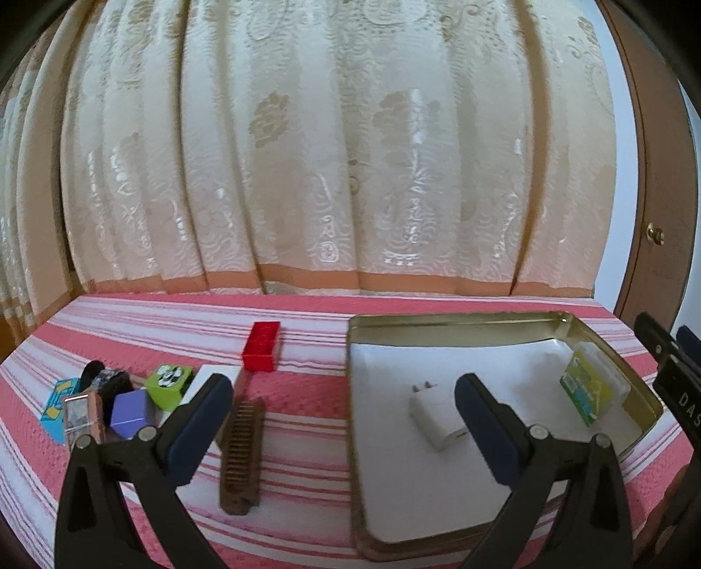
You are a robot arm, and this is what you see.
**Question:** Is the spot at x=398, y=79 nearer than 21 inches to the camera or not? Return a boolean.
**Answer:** True

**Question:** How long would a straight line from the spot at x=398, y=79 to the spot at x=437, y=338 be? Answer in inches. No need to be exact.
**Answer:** 13

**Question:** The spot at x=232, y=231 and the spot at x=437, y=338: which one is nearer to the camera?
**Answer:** spot at x=437, y=338

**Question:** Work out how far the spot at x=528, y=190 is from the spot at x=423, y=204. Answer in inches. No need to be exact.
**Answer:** 7

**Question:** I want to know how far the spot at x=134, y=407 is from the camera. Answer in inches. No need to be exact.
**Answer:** 6

